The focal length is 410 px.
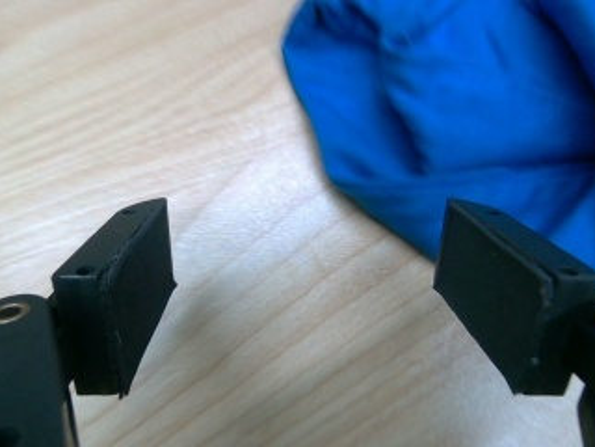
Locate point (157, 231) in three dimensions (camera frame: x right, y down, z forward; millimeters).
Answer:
(-32, 2, 89)

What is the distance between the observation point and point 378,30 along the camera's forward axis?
147 mm

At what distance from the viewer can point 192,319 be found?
0.11 metres

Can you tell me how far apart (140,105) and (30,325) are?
0.10 metres

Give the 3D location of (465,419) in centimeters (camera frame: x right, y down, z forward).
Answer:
(4.1, 4.8, 10.1)

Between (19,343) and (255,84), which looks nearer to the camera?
(19,343)

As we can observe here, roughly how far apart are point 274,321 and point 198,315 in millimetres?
21

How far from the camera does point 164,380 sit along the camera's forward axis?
102 mm

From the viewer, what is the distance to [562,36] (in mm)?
147

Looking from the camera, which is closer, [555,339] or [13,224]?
[555,339]

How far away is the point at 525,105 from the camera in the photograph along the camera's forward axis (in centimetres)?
13.6

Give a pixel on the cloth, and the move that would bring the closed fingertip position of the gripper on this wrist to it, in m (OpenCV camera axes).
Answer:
(495, 103), offset (0.062, -0.042, 0.024)

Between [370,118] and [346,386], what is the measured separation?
83 millimetres

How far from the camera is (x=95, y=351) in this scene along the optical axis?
0.07 m

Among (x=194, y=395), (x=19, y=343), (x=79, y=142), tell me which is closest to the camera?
(x=19, y=343)

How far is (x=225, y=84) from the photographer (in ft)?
0.47

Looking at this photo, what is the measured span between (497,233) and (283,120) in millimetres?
80

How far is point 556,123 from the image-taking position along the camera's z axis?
133 mm
